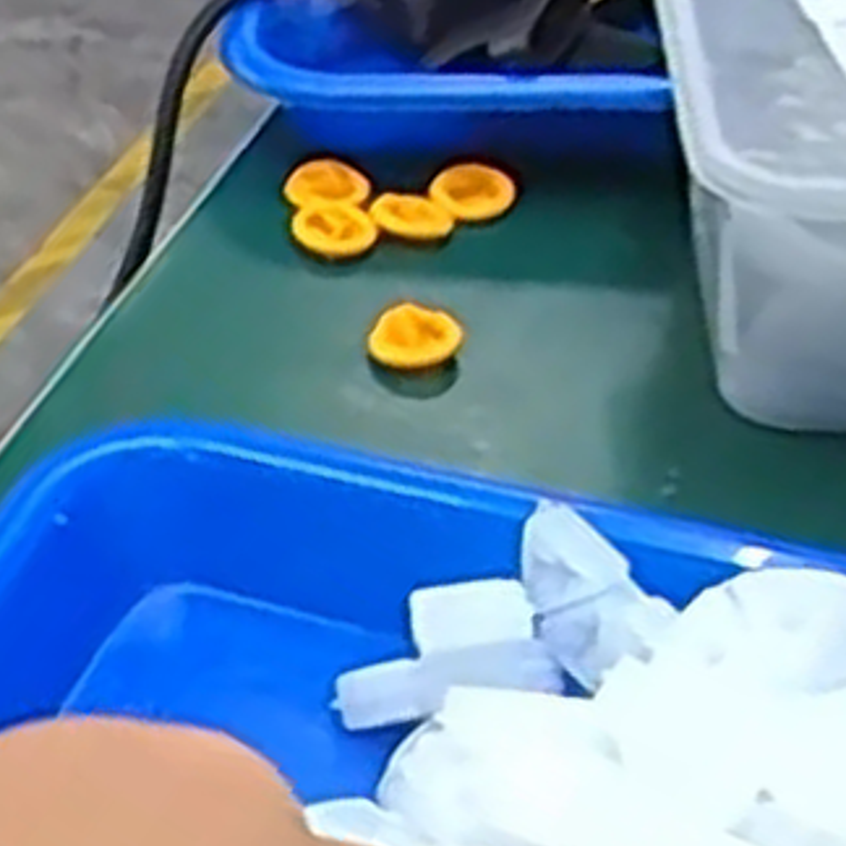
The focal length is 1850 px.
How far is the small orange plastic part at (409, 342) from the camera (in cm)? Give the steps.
Edges: (366, 336), (465, 336)
True size ≈ 2.2 cm
Size in the image = 465 - 366 = 99 px
Depth = focal length · true size / size in the image = 1850 · 2.2 / 99 = 41.1 cm
